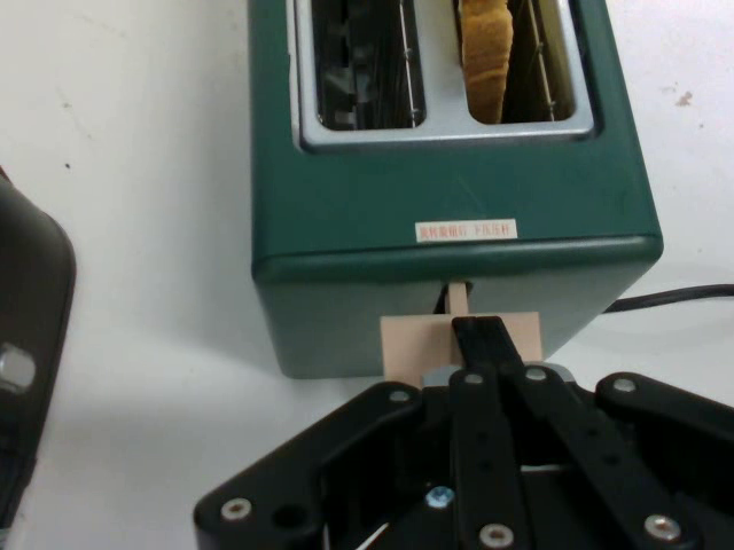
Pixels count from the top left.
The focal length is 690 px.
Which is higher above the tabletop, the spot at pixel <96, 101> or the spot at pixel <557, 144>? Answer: the spot at pixel <557, 144>
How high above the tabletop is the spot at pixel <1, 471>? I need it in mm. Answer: roughly 21 millimetres
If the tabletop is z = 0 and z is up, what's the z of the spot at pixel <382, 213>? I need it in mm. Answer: roughly 159 millimetres
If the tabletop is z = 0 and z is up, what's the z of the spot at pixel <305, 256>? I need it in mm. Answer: roughly 157 millimetres
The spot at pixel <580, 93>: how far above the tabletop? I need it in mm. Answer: roughly 159 millimetres
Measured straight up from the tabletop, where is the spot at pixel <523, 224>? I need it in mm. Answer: roughly 159 millimetres
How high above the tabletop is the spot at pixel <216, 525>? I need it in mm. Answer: roughly 230 millimetres
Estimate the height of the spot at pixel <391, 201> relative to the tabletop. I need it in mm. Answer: roughly 159 millimetres
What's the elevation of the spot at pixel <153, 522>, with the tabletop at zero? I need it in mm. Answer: roughly 0 millimetres
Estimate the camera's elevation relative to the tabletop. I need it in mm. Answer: roughly 342 millimetres
